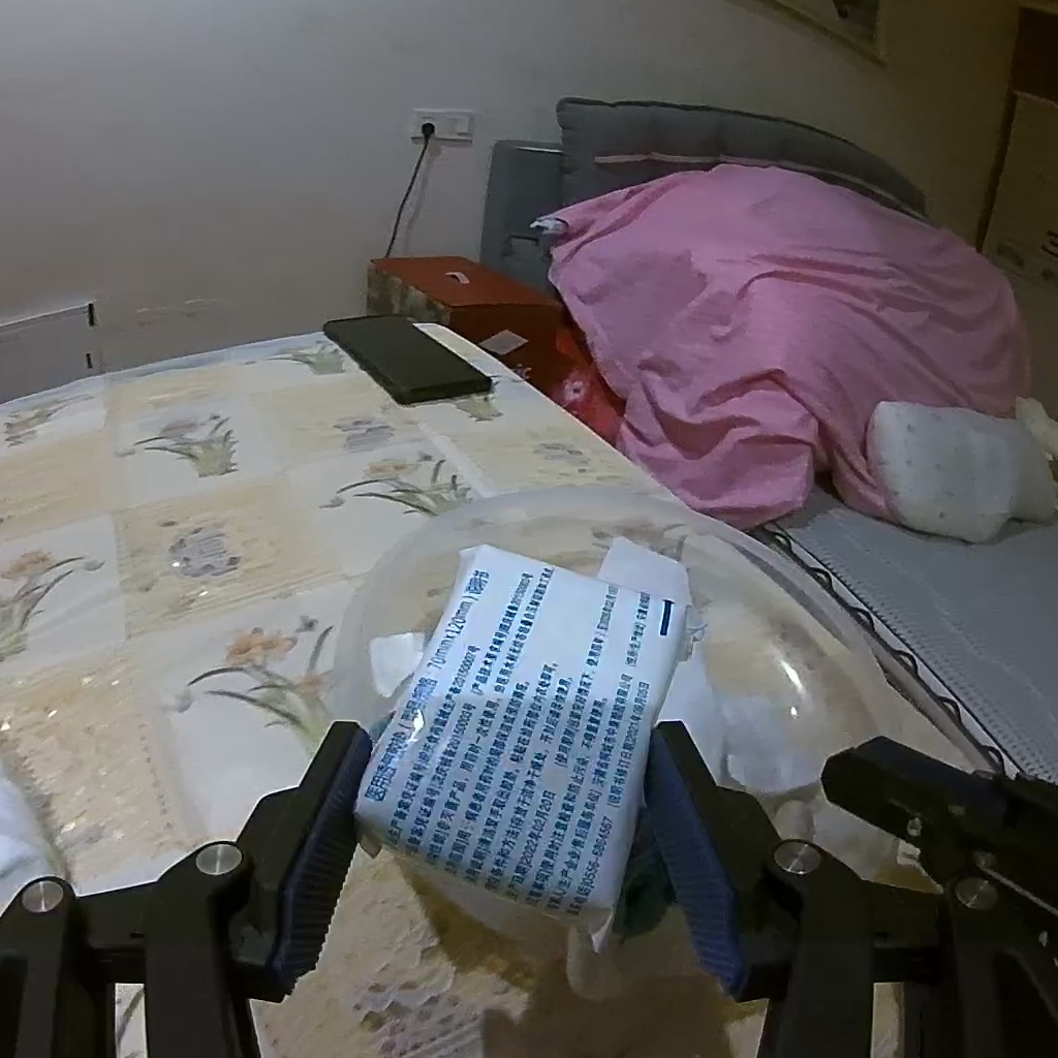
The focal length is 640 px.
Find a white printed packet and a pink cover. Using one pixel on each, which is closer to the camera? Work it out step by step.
White printed packet: pixel (511, 749), depth ~ 11.1 cm
Pink cover: pixel (753, 307), depth ~ 96.5 cm
Compare the depths: 11.1 < 96.5
Closer: white printed packet
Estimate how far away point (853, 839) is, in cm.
21.5
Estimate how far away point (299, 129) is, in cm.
127.5
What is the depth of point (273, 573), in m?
0.29
